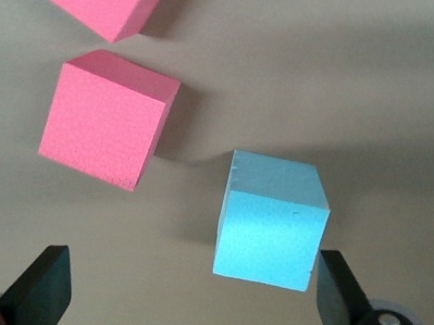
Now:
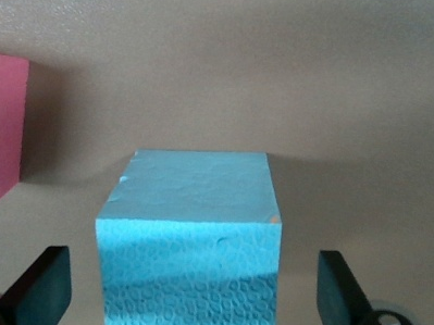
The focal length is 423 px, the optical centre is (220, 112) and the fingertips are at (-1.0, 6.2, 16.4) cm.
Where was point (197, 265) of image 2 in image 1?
[278, 225]
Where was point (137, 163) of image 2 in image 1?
[238, 159]
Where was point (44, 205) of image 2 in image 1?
[169, 173]
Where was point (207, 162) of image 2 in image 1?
[281, 165]
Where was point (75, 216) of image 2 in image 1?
[188, 183]
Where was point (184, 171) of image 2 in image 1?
[269, 169]
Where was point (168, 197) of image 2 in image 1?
[265, 184]
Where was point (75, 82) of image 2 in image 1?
[204, 97]
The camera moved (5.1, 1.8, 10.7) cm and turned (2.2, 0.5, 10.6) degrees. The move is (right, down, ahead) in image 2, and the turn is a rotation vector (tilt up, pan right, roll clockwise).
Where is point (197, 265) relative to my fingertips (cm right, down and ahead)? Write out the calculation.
Match in image 1: (278, 225)
Lens distortion: small
Without the rotation = (278, 225) rotated by (-2.2, -0.5, -10.6) degrees = (296, 230)
Disparity in x = 296 - 197 = 99 px
Pixels from centre = 296 - 220 = 76 px
Depth = (focal length · move right - pixels from centre · move ahead) / disparity = (423 · 5.1 - 76 · 10.7) / 99 = (2157.3 - 813.2) / 99 = 1344.1 / 99 = 13.6 cm
Right of the camera = (x - centre x) · depth / focal length = (197 - 220) · 13.6 / 423 = -0.7 cm
Down from the camera = (y - centre y) · depth / focal length = (265 - 112) · 13.6 / 423 = 4.9 cm
Offset = (right, down, depth) - fingertips = (-0.7, 4.9, 13.6) - (-1.0, 6.2, 16.4) = (0.3, -1.3, -2.8) cm
If I closed now, would that point be between the fingertips? maybe
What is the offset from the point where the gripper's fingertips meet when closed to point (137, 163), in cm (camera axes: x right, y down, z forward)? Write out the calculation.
Match in image 1: (238, 159)
Lens distortion: small
Without the rotation = (238, 159) rotated by (-2.2, -0.5, -10.6) degrees = (244, 172)
Disparity in x = 244 - 137 = 107 px
Pixels from centre = 244 - 220 = 24 px
Depth = (focal length · move right - pixels from centre · move ahead) / disparity = (423 · 5.1 - 24 · 10.7) / 107 = (2157.3 - 256.8) / 107 = 1900.5 / 107 = 17.8 cm
Right of the camera = (x - centre x) · depth / focal length = (137 - 220) · 17.8 / 423 = -3.5 cm
Down from the camera = (y - centre y) · depth / focal length = (163 - 112) · 17.8 / 423 = 2.1 cm
Offset = (right, down, depth) - fingertips = (-3.5, 2.1, 17.8) - (-1.0, 6.2, 16.4) = (-2.5, -4.1, 1.4) cm
If I closed now, would that point be between the fingertips? no
